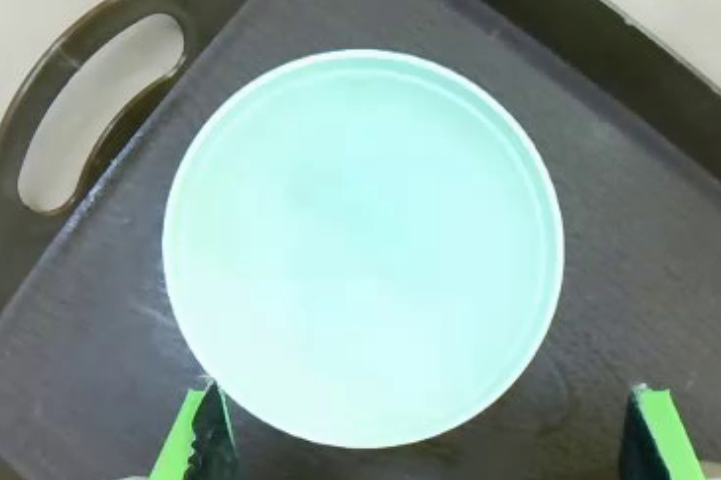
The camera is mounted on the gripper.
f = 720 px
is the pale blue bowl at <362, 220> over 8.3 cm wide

yes

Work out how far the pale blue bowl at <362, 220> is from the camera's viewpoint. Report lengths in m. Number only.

0.206

